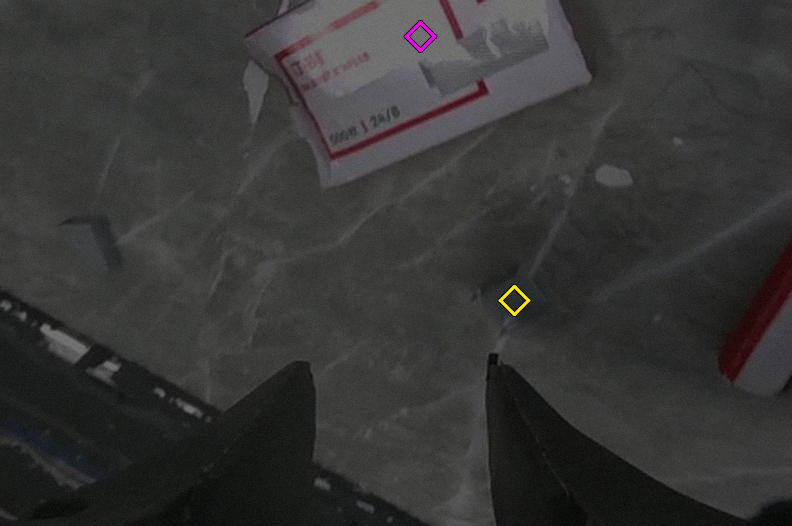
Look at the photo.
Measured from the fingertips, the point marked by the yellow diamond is 4.7cm away.
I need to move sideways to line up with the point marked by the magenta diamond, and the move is 0.4cm right.
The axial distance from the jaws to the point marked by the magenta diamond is 5.1cm.
